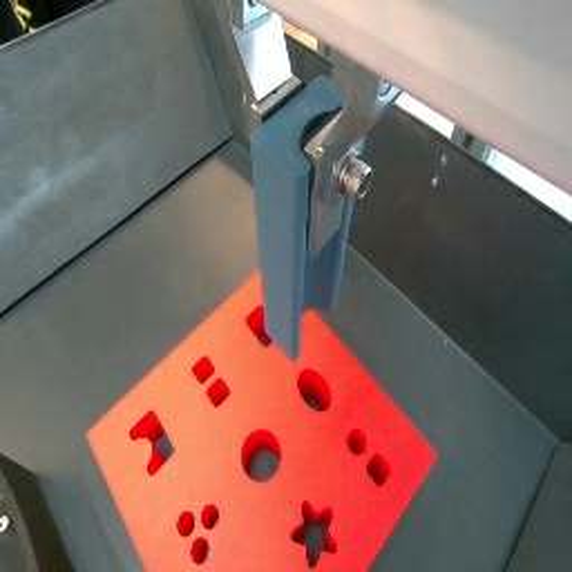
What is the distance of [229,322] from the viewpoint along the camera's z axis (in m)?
0.373

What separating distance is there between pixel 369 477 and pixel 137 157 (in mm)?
445

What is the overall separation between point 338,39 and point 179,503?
30.1cm

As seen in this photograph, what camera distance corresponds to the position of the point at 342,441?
31.7 cm

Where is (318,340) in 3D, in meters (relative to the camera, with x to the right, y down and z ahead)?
(0.040, 0.043, 0.362)

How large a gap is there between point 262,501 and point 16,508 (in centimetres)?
20.5

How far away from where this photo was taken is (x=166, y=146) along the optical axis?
0.532 meters

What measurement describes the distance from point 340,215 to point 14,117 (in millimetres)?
487

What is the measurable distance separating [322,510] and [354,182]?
24.7cm

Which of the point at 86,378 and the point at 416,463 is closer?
the point at 416,463

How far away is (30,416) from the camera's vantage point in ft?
1.250

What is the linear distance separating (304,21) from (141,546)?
1.020ft

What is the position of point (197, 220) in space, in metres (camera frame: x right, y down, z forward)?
(-0.119, -0.072, 0.506)

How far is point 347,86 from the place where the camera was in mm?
103

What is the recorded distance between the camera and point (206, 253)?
479mm

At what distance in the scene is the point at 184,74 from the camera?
54.0cm

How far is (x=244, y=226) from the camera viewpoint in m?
0.501

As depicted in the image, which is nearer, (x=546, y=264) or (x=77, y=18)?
(x=546, y=264)

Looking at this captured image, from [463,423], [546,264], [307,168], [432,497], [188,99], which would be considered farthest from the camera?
[188,99]

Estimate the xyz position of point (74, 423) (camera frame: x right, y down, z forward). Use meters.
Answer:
(-0.224, 0.113, 0.377)

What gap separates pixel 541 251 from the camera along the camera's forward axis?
293 mm

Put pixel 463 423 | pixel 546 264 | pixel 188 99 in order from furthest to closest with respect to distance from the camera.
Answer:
pixel 188 99 → pixel 463 423 → pixel 546 264
